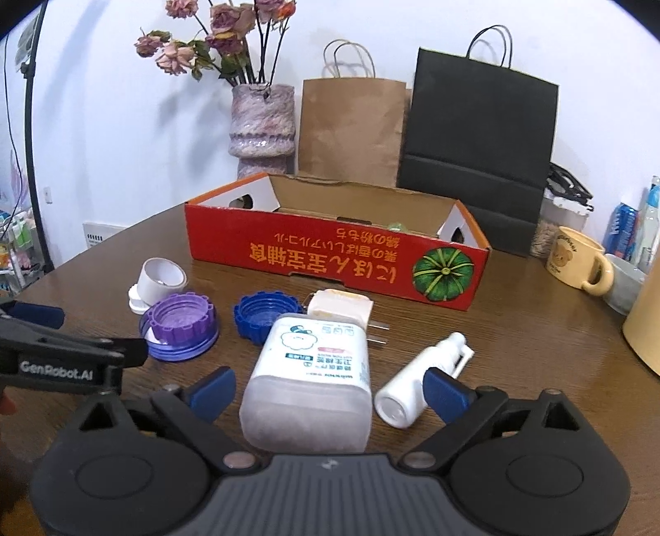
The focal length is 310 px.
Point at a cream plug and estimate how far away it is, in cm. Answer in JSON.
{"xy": [340, 309], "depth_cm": 20.8}
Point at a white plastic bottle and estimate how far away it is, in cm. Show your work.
Pixel: (310, 379)
Edge pixels: (248, 382), (370, 384)
Span in the image = √((370 - 248)² + (384 - 382)²) = 122 px
True span ≈ 6.2 cm
Distance = focal length × true span / span in the image = 310 × 6.2 / 122 = 15.8 cm
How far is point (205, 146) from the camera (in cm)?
65.5
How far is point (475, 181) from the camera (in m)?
0.439
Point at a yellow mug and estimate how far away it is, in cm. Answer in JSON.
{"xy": [577, 262], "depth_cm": 36.4}
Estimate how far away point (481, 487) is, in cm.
4.4
